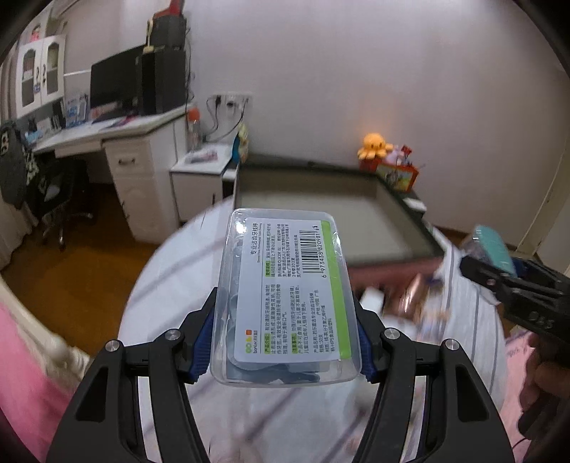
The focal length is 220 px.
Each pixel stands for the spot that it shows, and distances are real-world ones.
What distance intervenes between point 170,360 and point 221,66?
1417 mm

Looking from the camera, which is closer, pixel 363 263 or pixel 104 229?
pixel 363 263

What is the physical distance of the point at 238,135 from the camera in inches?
42.81

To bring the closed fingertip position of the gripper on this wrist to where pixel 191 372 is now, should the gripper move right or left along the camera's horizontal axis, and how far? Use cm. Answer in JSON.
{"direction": "left", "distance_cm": 3.0}

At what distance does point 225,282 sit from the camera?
0.299 ft

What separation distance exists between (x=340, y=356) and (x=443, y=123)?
5.511ft

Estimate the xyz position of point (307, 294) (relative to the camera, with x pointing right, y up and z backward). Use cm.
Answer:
(1.2, -2.5, -9.0)

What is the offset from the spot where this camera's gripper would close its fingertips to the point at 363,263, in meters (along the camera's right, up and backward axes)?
(0.087, 0.005, -0.086)

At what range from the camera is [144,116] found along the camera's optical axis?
85.8 centimetres

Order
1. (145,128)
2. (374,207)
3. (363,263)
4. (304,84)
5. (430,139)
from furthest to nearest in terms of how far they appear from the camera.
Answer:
(430,139), (304,84), (145,128), (374,207), (363,263)

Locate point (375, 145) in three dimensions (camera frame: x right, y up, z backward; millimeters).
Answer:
(541, 506, -1087)

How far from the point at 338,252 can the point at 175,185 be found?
119.9 cm

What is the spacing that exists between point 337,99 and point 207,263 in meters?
1.25

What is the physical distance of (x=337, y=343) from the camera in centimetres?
7.7

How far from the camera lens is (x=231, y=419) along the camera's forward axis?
13.3 cm

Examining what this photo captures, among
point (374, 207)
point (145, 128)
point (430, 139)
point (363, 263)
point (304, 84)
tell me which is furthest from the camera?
point (430, 139)

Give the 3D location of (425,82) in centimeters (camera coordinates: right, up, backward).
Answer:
(91.6, 95.8, -89.9)

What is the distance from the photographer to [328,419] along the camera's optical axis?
14.0 centimetres

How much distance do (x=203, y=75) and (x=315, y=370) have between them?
146.3cm

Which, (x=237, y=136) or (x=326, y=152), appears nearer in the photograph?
(x=237, y=136)

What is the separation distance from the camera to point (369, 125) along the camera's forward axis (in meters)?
1.17

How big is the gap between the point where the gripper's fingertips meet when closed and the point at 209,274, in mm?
147

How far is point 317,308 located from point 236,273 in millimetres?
38

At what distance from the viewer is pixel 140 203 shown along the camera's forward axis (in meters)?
1.01

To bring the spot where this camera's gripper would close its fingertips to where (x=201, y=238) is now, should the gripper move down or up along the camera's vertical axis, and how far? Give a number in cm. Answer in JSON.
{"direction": "up", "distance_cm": 2.9}

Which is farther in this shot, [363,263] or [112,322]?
[112,322]

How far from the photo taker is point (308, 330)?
8.0cm
